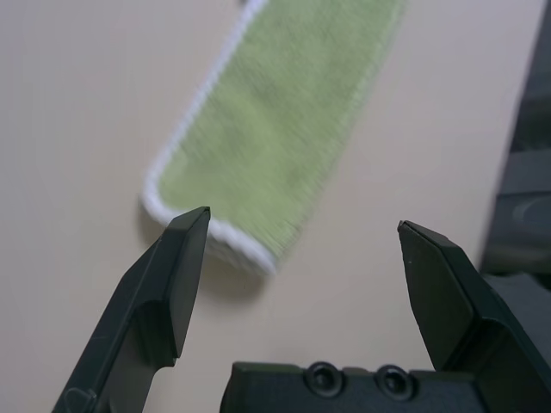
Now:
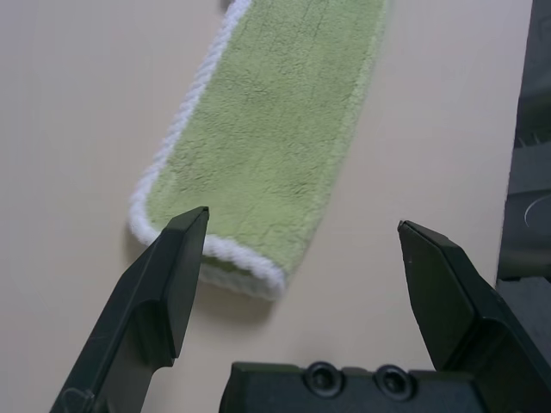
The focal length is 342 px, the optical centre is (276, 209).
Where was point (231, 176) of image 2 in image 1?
[235, 163]
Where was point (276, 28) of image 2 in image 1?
[289, 27]
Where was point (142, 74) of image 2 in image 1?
[160, 58]
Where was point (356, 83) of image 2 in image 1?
[358, 88]
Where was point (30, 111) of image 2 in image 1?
[54, 83]
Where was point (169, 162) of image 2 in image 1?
[181, 144]
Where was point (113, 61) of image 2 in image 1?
[134, 42]
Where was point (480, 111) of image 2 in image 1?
[468, 124]
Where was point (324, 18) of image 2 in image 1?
[335, 21]
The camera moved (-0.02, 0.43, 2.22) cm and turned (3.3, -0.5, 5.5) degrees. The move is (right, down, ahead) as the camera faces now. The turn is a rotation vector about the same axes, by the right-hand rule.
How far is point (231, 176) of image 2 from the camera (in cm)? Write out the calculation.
Match in image 1: (235, 163)
Lens distortion: small
Without the rotation = (235, 163) rotated by (-3.3, 0.5, -5.5) degrees = (235, 187)
Shift in y = 187 - 176 = 11 px
Pixels from centre = 187 - 209 = -22 px
Depth = (focal length · move down - pixels from centre · move ahead) / shift = (342 · 0.43 - (-22) · 2.22) / 11 = (147.06 - (-48.84)) / 11 = 195.9 / 11 = 17.8 cm
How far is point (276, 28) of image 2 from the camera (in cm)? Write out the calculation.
Match in image 1: (289, 27)
Lens distortion: small
Without the rotation = (289, 27) rotated by (-3.3, 0.5, -5.5) degrees = (275, 51)
Shift in y = 51 - 28 = 23 px
Pixels from centre = 51 - 209 = -158 px
Depth = (focal length · move down - pixels from centre · move ahead) / shift = (342 · 0.43 - (-158) · 2.22) / 23 = (147.06 - (-350.76)) / 23 = 497.82 / 23 = 21.6 cm
